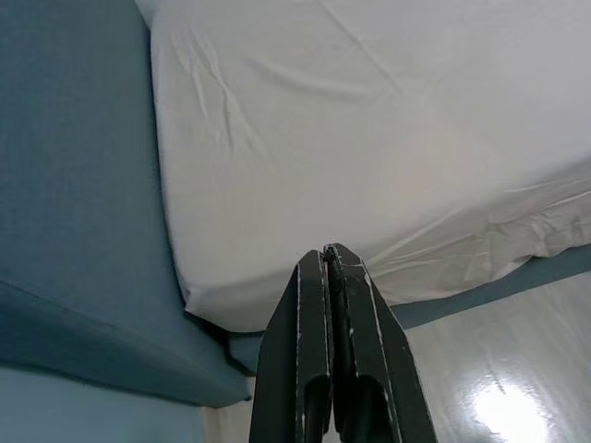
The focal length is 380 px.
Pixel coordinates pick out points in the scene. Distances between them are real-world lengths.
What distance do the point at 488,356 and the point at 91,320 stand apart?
0.731 m

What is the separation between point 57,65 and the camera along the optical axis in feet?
1.397

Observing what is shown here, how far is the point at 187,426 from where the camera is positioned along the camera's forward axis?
68.6cm

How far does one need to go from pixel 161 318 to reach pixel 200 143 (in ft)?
1.043

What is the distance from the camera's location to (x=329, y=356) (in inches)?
2.69

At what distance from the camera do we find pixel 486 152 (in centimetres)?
49.3

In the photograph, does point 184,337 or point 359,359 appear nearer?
point 359,359

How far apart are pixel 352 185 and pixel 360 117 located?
0.433 feet

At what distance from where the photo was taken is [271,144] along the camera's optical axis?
60.9cm

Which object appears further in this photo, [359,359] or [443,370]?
[443,370]

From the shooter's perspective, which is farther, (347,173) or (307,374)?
(347,173)

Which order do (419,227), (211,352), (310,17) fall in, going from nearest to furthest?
(419,227) → (211,352) → (310,17)

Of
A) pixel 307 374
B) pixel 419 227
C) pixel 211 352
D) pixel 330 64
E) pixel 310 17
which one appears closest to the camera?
pixel 307 374

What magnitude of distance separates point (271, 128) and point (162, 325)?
0.353 metres

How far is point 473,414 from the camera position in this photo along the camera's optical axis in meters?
0.711

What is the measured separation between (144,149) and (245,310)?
12.29 inches

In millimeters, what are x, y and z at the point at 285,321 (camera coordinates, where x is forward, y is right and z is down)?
(79, -3, 21)

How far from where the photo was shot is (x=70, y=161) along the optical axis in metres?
0.384

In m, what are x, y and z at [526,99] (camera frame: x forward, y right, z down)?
(0.520, 0.321, -0.173)

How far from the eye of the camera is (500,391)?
0.722 m

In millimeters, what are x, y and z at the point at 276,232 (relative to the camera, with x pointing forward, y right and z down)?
(517, -31, 14)

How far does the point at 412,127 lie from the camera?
1.801ft

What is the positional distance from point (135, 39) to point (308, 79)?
1.292ft
